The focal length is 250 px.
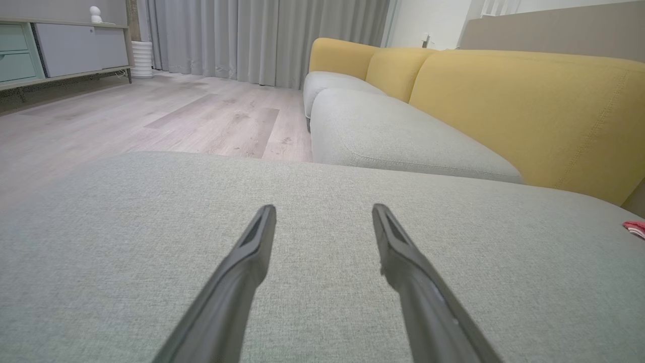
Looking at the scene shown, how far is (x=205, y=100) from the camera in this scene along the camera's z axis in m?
2.152

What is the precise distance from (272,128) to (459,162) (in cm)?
134.8

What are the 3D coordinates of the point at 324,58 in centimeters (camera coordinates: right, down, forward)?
(2.7, -139.4, 254.0)

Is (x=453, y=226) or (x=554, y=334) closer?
(x=554, y=334)

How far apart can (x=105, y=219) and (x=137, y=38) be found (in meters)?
3.264

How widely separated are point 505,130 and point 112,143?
1.687m

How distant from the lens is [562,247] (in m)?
0.288

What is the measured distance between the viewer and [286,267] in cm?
20.8

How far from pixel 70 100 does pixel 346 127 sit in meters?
2.082

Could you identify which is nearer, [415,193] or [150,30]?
[415,193]

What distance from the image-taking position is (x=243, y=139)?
1479mm

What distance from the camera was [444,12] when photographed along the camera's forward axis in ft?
5.990

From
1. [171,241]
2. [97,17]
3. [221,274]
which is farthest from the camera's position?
[97,17]

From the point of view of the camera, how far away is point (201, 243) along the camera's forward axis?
0.218 meters

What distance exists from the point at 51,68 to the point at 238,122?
47.74 inches

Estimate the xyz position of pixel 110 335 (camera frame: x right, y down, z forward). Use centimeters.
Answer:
(-13.2, 8.9, 14.6)

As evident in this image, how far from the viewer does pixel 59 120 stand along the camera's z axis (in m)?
1.331

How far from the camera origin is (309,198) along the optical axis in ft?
1.005

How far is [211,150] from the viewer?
50.52 inches

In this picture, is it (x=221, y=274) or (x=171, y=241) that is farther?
(x=171, y=241)

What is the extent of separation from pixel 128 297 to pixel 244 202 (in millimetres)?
138

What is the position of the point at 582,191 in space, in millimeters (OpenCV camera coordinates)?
(720, -2, 650)

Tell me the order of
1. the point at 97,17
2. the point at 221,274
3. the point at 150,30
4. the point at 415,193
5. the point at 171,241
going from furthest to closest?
the point at 150,30
the point at 97,17
the point at 415,193
the point at 171,241
the point at 221,274
